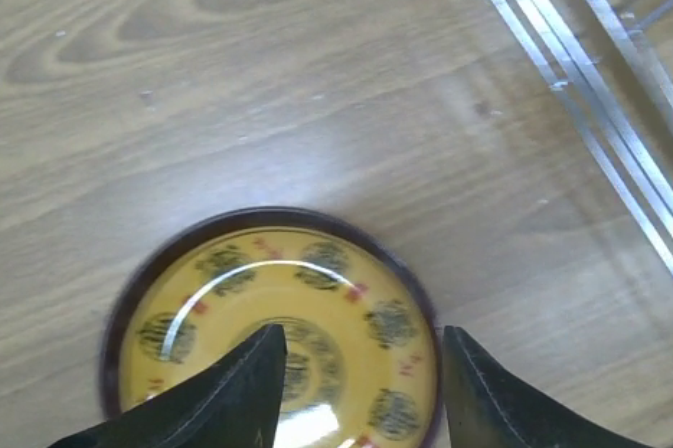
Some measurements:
The side-to-side move that centers the gripper on the dish rack located at (x=660, y=23) is 5 inches right.
The dish rack located at (x=660, y=23) lies ahead of the gripper tips, along the gripper axis, by 7 inches.
